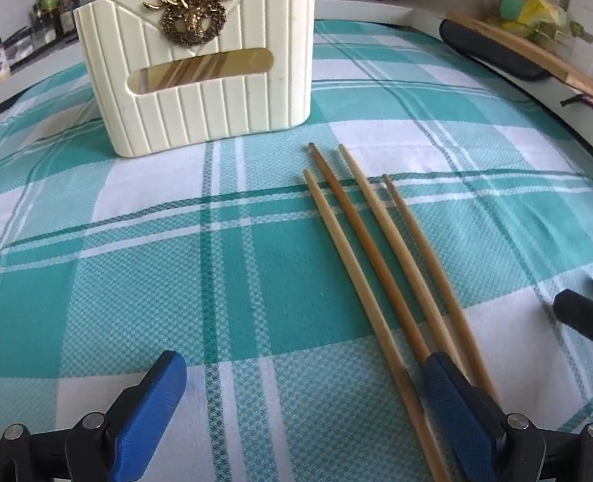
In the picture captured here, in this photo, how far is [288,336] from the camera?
0.407 feet

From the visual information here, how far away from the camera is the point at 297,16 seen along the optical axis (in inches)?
6.48

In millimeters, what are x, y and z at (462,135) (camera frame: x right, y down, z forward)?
(145, -96, 241)

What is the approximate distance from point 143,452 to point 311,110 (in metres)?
0.260

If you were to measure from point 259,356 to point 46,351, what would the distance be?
0.109m

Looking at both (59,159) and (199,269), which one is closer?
(199,269)

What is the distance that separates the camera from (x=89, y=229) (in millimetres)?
164

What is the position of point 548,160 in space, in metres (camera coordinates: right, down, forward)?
(0.248, -0.087, 0.233)

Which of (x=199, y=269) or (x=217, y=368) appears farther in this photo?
(x=199, y=269)

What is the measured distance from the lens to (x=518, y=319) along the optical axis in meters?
0.127

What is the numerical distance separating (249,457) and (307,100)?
8.95 inches

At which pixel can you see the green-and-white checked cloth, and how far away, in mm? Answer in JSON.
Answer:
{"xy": [99, 247], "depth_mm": 155}

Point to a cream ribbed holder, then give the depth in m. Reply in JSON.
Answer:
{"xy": [202, 67], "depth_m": 0.177}

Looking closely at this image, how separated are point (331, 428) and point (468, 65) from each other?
1.833 ft

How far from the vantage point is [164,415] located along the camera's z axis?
87 millimetres

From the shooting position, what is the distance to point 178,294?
13.6 cm

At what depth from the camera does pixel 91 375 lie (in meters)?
0.108

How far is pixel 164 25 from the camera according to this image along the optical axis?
145 mm

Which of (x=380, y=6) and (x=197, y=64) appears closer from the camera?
(x=197, y=64)
